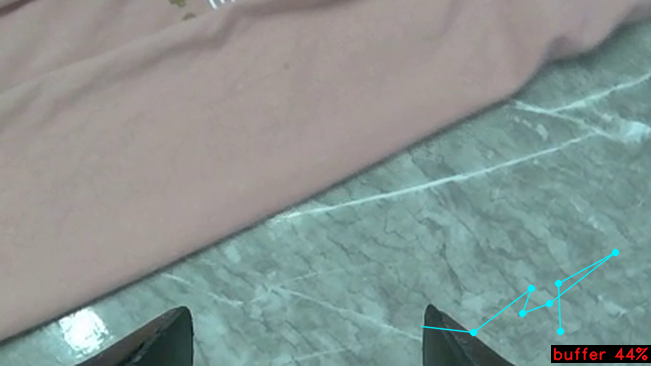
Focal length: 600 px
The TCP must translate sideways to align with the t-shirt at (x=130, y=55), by 0.104 metres left.
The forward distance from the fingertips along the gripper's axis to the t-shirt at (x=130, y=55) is 0.213 metres.
